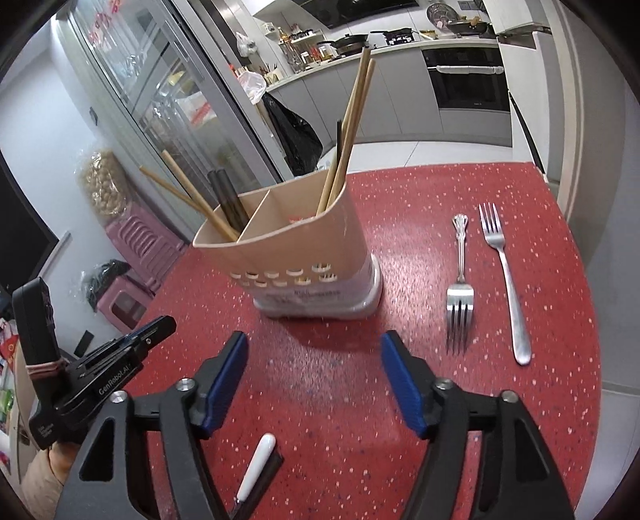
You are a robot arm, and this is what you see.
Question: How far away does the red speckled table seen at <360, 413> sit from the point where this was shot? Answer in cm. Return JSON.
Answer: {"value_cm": 18.3}

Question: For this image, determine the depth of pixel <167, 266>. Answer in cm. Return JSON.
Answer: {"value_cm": 136.5}

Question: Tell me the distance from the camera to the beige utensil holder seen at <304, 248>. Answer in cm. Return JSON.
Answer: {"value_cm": 18.1}

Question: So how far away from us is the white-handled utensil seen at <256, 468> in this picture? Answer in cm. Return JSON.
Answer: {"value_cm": 16.8}

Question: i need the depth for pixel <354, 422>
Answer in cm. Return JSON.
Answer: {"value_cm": 18.0}

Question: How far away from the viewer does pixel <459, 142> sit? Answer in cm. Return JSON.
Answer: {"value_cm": 134.5}

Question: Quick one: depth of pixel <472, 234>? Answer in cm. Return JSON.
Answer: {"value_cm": 24.6}

